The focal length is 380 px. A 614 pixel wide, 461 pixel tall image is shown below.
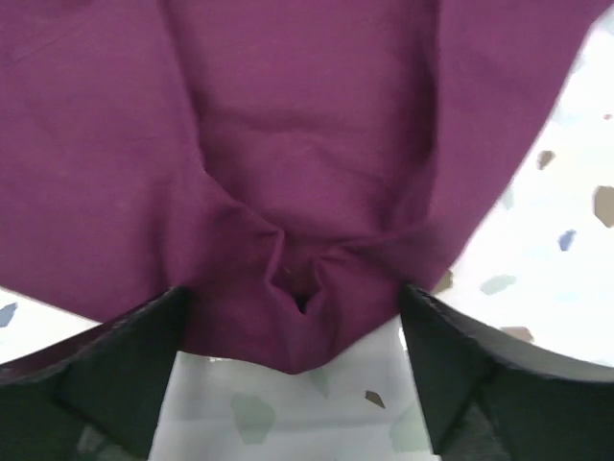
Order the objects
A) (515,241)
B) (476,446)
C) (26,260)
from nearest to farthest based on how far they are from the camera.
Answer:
(476,446) → (26,260) → (515,241)

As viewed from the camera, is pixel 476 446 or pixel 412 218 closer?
pixel 476 446

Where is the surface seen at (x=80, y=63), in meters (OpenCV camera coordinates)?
(-0.094, -0.068, 0.149)

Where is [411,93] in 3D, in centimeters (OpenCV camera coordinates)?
(4.1, -5.9, 15.7)

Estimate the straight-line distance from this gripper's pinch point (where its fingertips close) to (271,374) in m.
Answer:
0.033

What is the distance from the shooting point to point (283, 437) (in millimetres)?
148

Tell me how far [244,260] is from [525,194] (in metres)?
0.121

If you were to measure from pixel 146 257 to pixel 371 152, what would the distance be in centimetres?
9.9

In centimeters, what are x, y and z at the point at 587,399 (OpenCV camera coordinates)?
(3.8, 2.3, 5.1)

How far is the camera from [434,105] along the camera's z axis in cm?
15.2

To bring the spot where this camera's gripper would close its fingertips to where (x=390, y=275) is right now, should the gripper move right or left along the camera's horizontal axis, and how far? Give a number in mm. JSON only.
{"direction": "right", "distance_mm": 39}

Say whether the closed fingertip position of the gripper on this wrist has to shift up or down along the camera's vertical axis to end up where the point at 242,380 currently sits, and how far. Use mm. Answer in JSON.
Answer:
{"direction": "down", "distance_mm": 34}

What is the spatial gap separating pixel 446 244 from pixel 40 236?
0.500ft

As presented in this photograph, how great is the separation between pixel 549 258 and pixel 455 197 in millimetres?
58

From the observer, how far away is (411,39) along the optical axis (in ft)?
0.517

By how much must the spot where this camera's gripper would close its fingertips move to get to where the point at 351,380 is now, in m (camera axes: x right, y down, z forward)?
(0.024, 0.035, 0.003)

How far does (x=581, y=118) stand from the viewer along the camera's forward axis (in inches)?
6.36

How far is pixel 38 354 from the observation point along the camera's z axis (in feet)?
0.283

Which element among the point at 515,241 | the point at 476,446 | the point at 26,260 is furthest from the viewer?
the point at 515,241

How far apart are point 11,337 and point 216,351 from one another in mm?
81

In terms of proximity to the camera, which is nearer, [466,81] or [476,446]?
[476,446]

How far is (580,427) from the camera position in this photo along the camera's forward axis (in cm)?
5.4

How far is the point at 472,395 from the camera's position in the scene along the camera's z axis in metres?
0.086

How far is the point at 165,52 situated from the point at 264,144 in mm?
55

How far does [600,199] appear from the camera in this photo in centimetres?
16.0

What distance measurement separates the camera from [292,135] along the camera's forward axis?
0.154 m
